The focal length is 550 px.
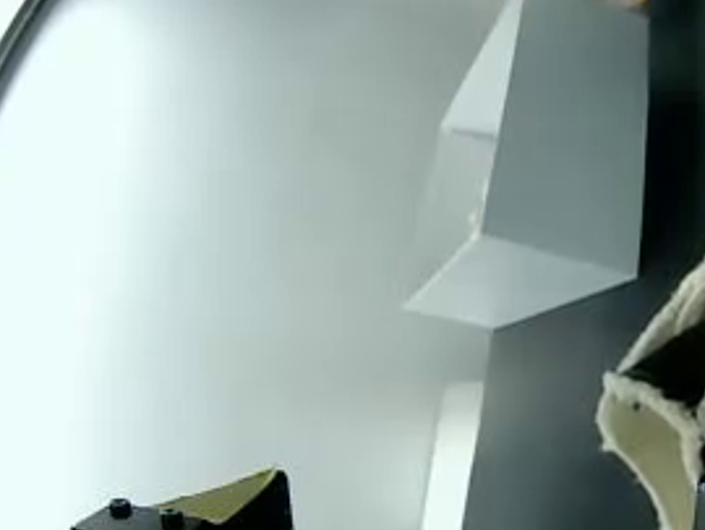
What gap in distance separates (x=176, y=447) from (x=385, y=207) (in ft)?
3.174

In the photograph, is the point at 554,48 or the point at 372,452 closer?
the point at 554,48

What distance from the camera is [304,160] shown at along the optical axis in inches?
67.79

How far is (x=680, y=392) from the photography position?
0.173 metres

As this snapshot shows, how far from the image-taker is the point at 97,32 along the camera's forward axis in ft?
6.014

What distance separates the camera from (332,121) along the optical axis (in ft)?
5.757

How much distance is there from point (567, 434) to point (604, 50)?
37.0 centimetres

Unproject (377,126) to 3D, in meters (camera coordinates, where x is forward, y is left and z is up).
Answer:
(1.755, -0.068, 0.446)

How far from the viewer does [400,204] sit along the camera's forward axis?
170.2 centimetres

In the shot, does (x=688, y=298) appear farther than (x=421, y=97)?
No

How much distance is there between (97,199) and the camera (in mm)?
1686

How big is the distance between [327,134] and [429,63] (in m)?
0.440

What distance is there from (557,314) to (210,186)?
135.5 centimetres

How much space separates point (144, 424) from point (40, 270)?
61.7 centimetres

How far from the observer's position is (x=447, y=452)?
1.407m

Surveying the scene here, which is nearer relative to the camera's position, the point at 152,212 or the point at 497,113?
the point at 497,113

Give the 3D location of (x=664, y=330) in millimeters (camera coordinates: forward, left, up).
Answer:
(215, -137, -29)

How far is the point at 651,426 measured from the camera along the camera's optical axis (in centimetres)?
22.0

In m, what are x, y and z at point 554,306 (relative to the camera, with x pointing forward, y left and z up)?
(0.560, -0.214, -0.044)

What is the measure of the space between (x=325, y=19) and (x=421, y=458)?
149.6 centimetres

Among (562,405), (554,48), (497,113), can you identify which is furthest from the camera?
(497,113)

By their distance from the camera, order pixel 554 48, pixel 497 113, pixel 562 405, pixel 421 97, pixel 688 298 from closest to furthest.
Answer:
pixel 688 298 < pixel 554 48 < pixel 562 405 < pixel 497 113 < pixel 421 97

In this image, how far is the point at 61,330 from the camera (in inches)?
63.00
